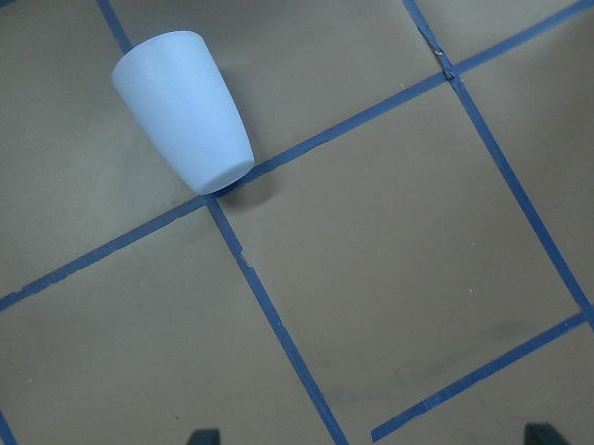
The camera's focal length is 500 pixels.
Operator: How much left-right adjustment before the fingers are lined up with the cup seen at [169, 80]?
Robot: Close to 130 mm to the left.
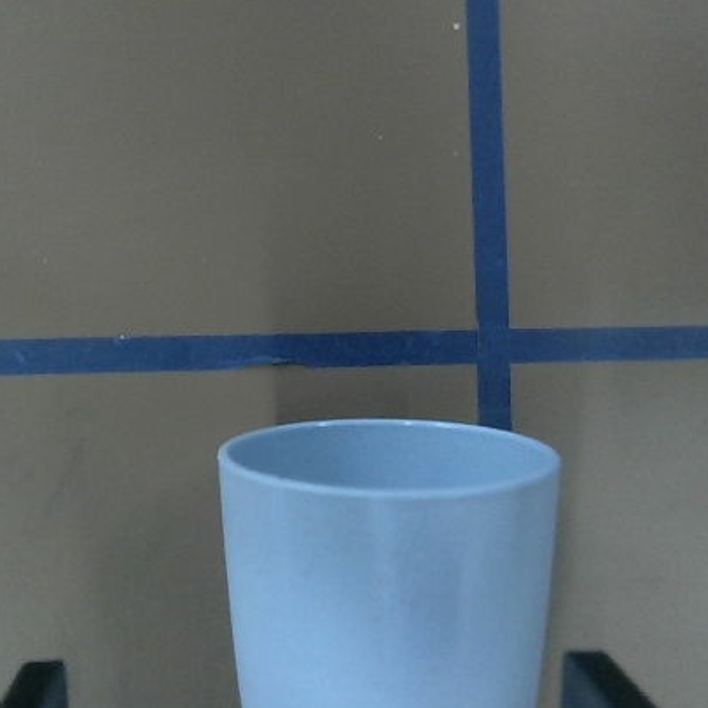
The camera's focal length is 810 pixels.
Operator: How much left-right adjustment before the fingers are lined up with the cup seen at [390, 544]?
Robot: Close to 16 mm to the right.
